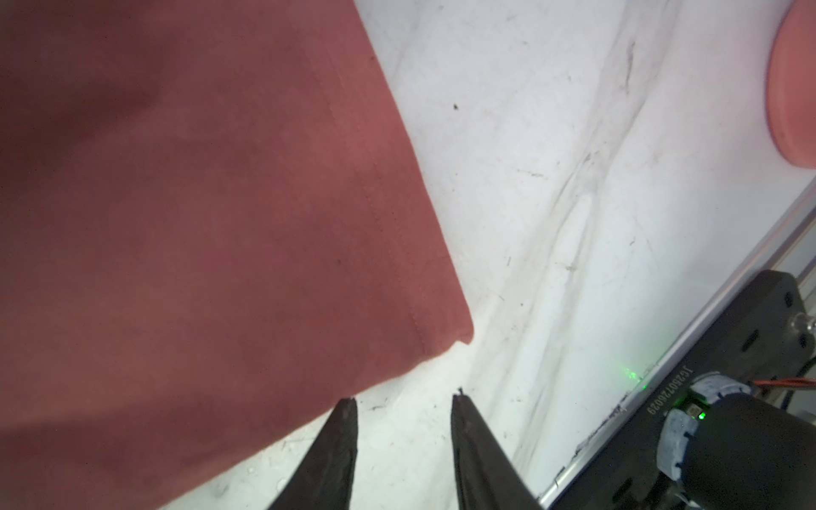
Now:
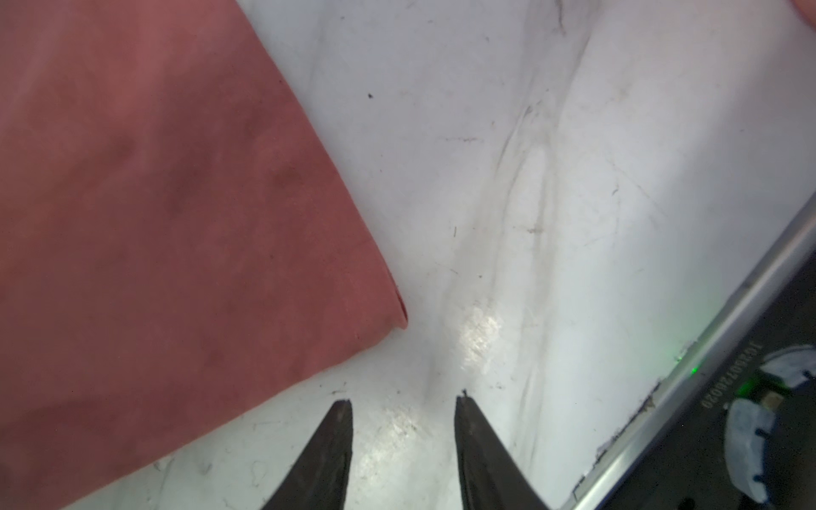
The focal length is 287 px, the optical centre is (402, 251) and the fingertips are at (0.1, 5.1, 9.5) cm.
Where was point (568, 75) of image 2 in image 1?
[622, 132]
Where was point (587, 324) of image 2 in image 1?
[590, 350]
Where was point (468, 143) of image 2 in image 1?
[535, 178]
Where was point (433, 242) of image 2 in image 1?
[488, 268]
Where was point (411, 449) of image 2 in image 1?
[437, 456]
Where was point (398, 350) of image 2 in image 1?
[441, 368]
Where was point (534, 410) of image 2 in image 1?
[540, 418]
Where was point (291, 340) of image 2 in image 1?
[351, 351]
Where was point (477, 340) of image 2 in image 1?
[509, 360]
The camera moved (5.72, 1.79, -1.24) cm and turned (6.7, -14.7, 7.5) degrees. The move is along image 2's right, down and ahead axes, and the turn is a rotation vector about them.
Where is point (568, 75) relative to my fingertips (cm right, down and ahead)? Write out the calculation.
Same point in image 1: (622, 132)
Lens distortion: small
With the camera's turn undone = (622, 132) rotated by (-6.7, 14.7, -7.5) degrees = (731, 105)
Parallax in x = 731 − 568 = 163 px
Pixels from centre = 731 − 402 = 329 px
Depth = (focal length × move right − pixels from centre × move ahead) / parallax = (287 × 5.72 − 329 × (-1.24)) / 163 = (1641.64 − (-407.96)) / 163 = 2049.6 / 163 = 12.6 cm
Right of the camera ≈ 7.3 cm
Down from the camera ≈ -7.2 cm
From the fingertips = (right, down, depth) − fingertips = (7.3, -7.2, 12.6) − (0.1, 5.1, 9.5) = (7.2, -12.3, 3.1) cm
Would closing now pinch that exact spot? no
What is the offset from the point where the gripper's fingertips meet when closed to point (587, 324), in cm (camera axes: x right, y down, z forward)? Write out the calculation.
Same point in image 1: (590, 350)
Lens distortion: small
With the camera's turn undone = (590, 350) rotated by (-6.7, 14.7, -7.5) degrees = (755, 382)
Parallax in x = 755 − 587 = 168 px
Pixels from centre = 755 − 402 = 353 px
Depth = (focal length × move right − pixels from centre × move ahead) / parallax = (287 × 5.72 − 353 × (-1.24)) / 168 = (1641.64 − (-437.72)) / 168 = 2079.36 / 168 = 12.4 cm
Right of the camera ≈ 8.0 cm
Down from the camera ≈ 3.0 cm
From the fingertips = (right, down, depth) − fingertips = (8.0, 3.0, 12.4) − (0.1, 5.1, 9.5) = (7.9, -2.1, 2.9) cm
Would closing now pinch that exact spot? no
